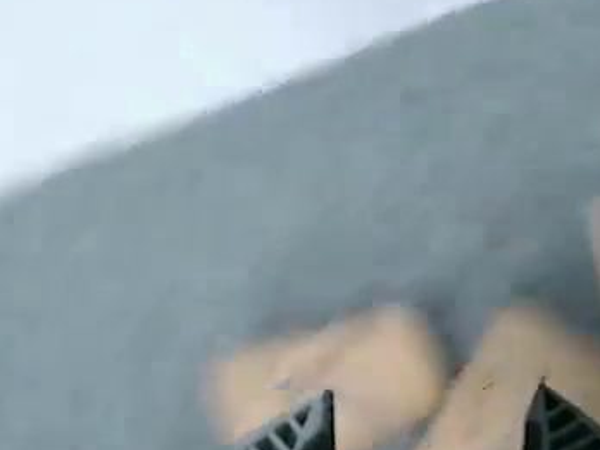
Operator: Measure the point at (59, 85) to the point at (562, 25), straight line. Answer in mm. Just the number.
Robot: 260
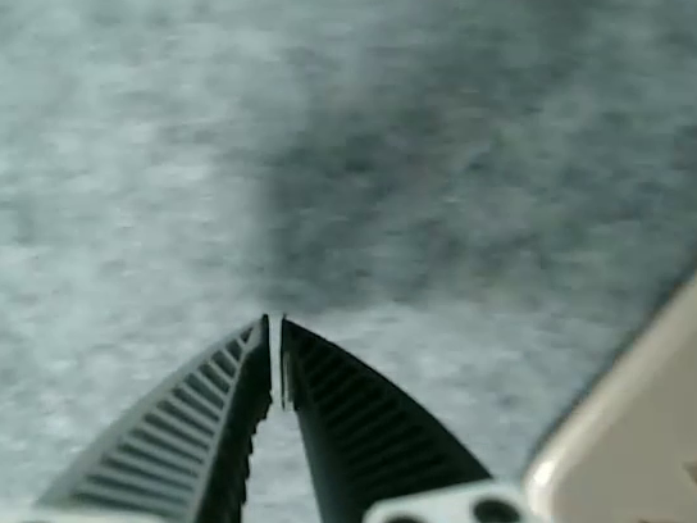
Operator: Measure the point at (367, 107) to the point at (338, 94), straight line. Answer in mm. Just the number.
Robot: 8
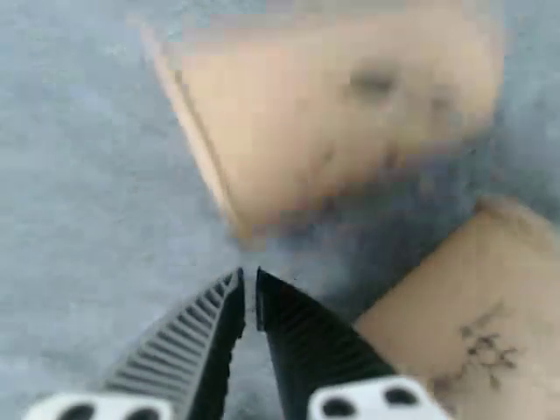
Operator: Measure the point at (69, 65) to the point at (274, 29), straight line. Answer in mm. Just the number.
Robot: 75
